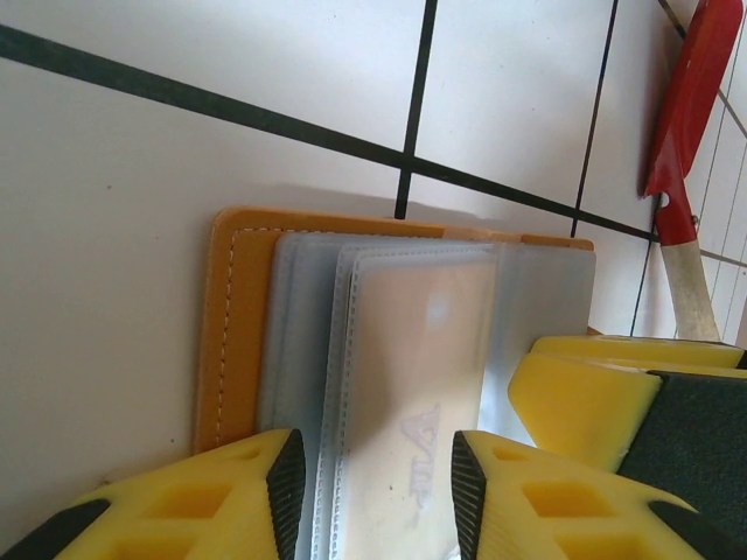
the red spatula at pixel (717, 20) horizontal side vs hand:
Right
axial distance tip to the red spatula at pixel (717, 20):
0.17 metres
